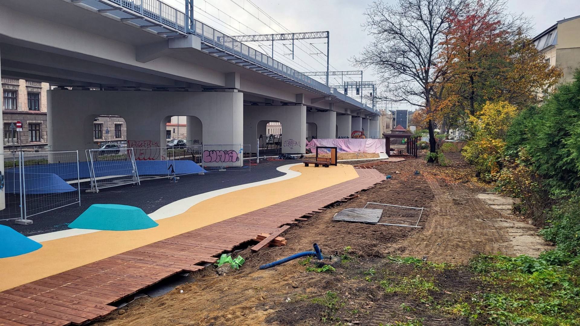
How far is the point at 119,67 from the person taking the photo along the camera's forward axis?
2330cm

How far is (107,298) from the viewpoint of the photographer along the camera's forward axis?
5.97 meters

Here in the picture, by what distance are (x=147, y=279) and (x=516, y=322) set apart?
532 centimetres

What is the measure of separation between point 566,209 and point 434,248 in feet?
10.5

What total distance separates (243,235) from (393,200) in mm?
7521

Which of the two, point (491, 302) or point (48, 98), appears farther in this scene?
point (48, 98)

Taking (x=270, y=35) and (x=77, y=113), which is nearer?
(x=77, y=113)

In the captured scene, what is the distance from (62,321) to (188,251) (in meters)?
3.28

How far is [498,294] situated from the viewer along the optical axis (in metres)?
5.80

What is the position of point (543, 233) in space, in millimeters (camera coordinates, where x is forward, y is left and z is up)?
(9703, -5935, -1656)

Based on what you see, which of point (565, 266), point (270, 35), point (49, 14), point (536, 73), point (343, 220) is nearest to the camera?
point (565, 266)

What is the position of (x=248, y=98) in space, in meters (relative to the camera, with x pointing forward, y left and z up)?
(42.66, 4.24, 6.60)

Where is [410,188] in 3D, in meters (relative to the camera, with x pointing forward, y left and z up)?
(19.56, -5.70, -1.19)

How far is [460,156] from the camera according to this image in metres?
43.6

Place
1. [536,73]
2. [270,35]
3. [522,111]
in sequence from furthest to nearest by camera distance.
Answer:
[270,35] → [536,73] → [522,111]

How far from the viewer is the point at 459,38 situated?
29484mm

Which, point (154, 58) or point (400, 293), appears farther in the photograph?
point (154, 58)

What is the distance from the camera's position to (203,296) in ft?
20.6

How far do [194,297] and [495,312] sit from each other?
163 inches

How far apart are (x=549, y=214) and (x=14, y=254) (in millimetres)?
12152

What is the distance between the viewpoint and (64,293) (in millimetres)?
6172

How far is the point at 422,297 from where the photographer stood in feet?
19.1

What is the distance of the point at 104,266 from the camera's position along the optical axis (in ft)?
24.5
